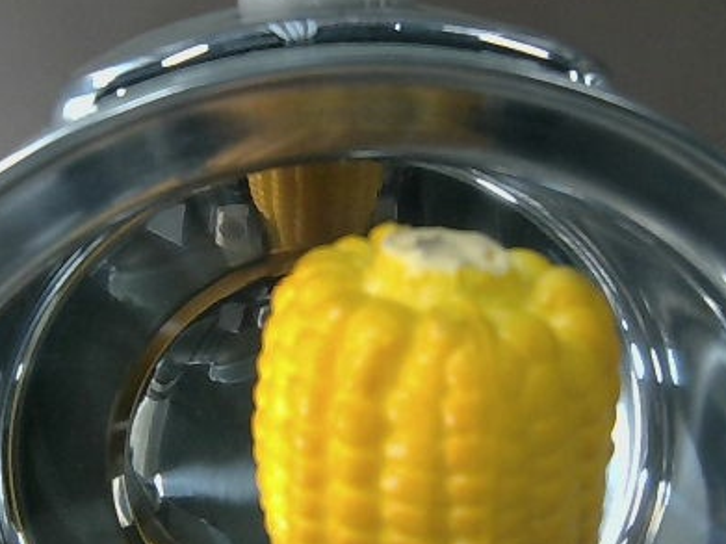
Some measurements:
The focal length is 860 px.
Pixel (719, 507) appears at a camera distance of 21.3 centimetres.
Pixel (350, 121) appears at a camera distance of 15.1 centimetres.
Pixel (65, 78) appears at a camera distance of 26.6 centimetres.
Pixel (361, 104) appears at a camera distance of 14.8 centimetres.
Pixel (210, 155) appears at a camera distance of 15.3 centimetres.
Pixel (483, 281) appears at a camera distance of 11.3 centimetres.
